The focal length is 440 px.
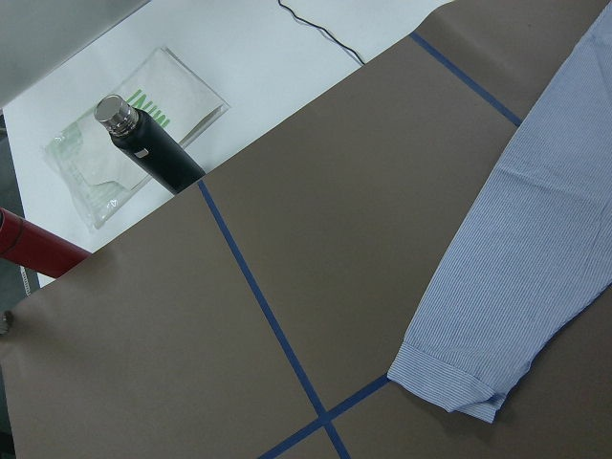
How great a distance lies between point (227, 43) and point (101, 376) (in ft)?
2.35

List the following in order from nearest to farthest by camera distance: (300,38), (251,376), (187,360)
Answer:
(251,376) < (187,360) < (300,38)

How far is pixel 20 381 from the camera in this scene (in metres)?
0.65

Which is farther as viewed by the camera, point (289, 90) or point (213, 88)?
point (213, 88)

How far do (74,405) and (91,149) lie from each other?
0.56 meters

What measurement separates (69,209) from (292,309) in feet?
1.96

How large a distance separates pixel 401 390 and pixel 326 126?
1.250 feet

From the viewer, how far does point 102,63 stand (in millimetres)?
1083

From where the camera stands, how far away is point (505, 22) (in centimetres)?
63.8

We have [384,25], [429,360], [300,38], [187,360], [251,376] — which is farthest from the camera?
[300,38]

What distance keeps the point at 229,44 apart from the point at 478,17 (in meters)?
0.53

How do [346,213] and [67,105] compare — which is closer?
[346,213]

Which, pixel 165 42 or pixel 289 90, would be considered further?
pixel 165 42

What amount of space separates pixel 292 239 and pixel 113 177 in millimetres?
491

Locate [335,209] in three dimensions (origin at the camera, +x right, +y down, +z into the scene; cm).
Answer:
(3.9, -3.0, 60.0)

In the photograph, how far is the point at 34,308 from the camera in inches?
27.27

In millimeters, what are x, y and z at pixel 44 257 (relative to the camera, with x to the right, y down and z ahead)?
(-400, 39, 679)

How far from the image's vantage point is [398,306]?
523 millimetres

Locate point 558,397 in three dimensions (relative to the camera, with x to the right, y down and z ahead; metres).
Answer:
(0.250, 0.163, 0.438)

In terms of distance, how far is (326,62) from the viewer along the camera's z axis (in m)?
0.86

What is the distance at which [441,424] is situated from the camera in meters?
0.46

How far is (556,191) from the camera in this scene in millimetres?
518

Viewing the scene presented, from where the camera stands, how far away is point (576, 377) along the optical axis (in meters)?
0.44
